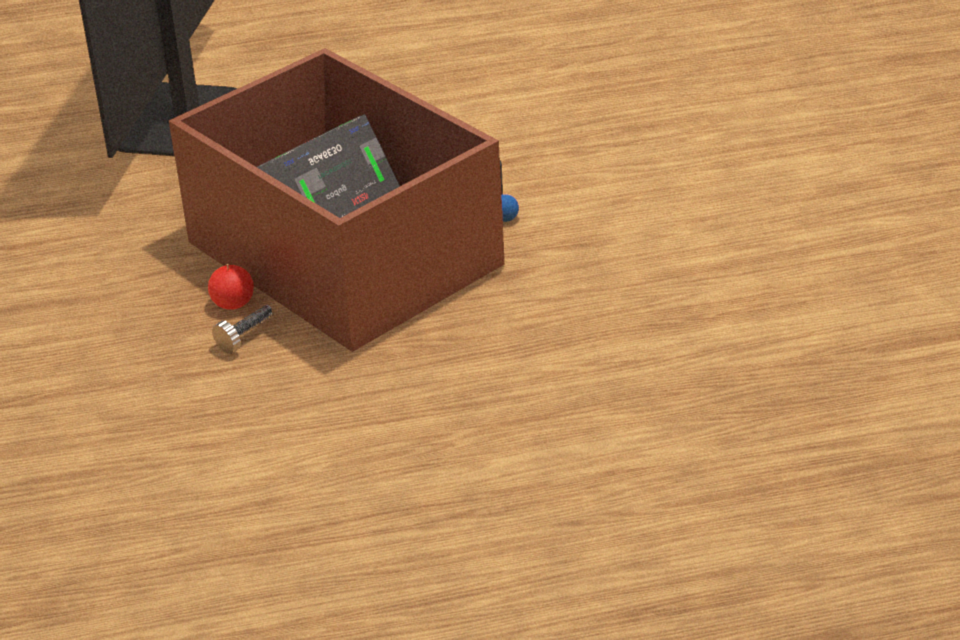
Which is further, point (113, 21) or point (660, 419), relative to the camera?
point (113, 21)

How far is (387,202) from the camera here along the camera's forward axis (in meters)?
2.778

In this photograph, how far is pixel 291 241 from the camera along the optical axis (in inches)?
112.27

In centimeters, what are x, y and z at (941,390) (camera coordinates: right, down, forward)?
(63.2, 9.7, 273.2)

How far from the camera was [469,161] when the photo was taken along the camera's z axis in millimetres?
2861

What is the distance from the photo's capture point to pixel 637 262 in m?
3.006

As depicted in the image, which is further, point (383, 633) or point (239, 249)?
point (239, 249)

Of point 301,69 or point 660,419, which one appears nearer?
point 660,419

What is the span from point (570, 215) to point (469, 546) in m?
0.755

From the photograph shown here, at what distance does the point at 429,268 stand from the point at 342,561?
21.59 inches

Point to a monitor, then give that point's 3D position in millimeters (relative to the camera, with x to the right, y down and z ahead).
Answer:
(139, 66), at (-544, -405, 3187)

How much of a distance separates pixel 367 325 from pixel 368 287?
6.4 cm

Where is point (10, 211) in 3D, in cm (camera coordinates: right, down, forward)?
(-75.2, -17.4, 319.8)

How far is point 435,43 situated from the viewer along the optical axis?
357.3cm

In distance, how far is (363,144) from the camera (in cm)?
304.1

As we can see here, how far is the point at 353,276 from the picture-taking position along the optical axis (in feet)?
9.169

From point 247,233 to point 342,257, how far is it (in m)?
0.240

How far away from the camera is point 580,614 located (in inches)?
95.44
